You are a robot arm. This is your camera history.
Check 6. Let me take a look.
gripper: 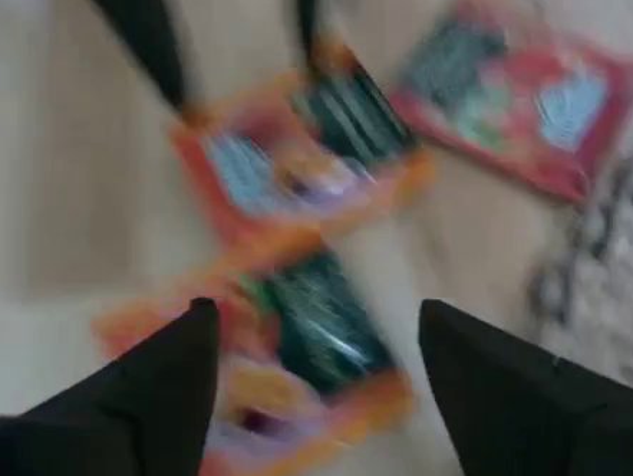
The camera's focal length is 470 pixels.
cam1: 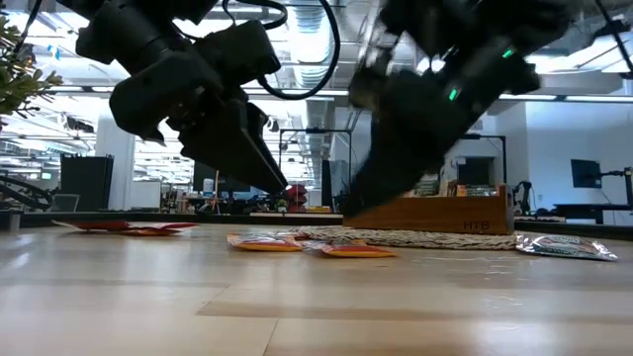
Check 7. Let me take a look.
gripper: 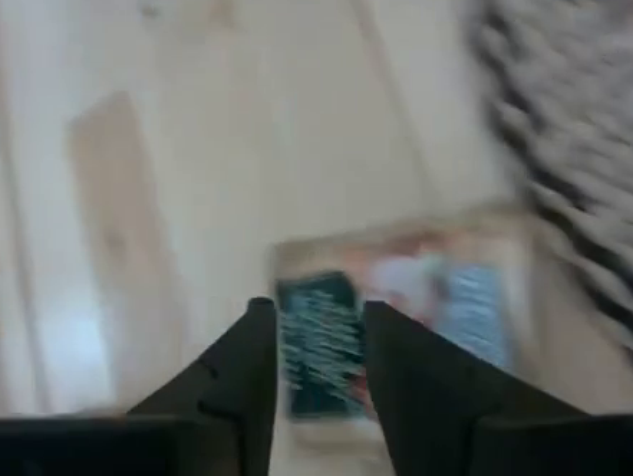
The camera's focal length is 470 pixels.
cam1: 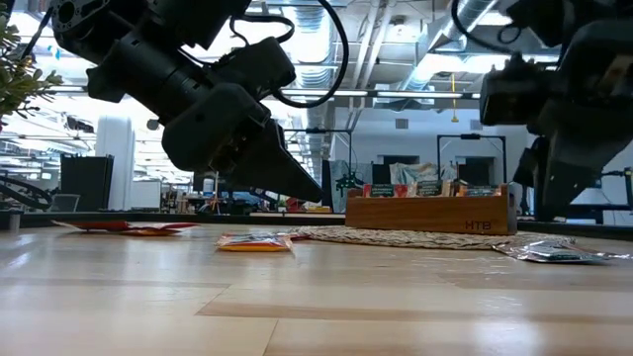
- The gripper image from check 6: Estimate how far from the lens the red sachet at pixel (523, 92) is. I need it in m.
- Roughly 0.176m from the viewpoint.
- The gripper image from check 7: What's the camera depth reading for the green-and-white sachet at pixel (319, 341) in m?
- I'd estimate 0.145m.
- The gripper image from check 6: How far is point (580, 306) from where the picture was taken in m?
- That's 0.138m.
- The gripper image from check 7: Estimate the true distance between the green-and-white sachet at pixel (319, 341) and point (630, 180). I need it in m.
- roughly 0.091m
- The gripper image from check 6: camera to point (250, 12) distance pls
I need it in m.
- 0.200m or so.
